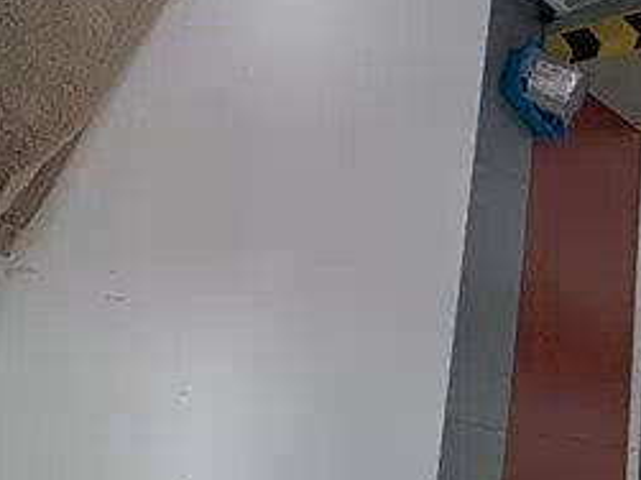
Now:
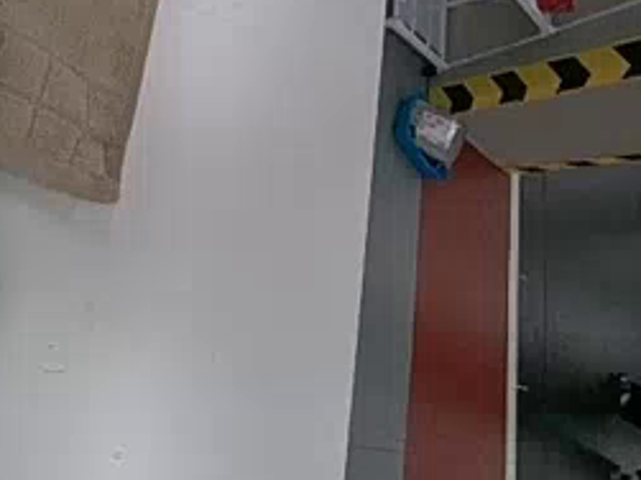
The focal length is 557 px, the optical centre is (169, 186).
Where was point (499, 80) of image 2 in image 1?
[634, 20]
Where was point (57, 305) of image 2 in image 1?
[116, 229]
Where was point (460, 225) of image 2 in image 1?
[579, 188]
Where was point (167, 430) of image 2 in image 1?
[238, 371]
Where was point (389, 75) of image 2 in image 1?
[498, 25]
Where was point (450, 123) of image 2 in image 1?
[570, 73]
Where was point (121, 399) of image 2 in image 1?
[187, 335]
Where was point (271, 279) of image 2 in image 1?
[358, 216]
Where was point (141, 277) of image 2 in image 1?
[209, 204]
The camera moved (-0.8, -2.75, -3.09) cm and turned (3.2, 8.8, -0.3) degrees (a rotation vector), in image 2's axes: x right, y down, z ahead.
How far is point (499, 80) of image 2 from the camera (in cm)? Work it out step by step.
Same point in image 1: (634, 20)
Lens distortion: small
Corrected for the turn = (634, 20) rotated by (-3.2, -8.8, 0.3) degrees = (500, 71)
Parallax in y = 71 − 80 = -9 px, too small to triangulate
Depth ≈ 206.5 cm
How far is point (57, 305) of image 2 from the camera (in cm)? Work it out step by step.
Same point in image 1: (116, 229)
Lens distortion: small
Corrected for the turn = (116, 229) rotated by (-3.2, -8.8, 0.3) degrees = (27, 262)
Parallax in y = 262 − 305 = -43 px
Pixels from centre = 262 − 186 = 76 px
Depth = (focal length × move down − pixels from centre × move ahead) ÷ parallax = (557 × (-2.75) − 76 × (-3.09)) ÷ (-43) = (-1531.75 − (-234.84)) ÷ (-43) = -1296.91 ÷ (-43) = 30.2 cm
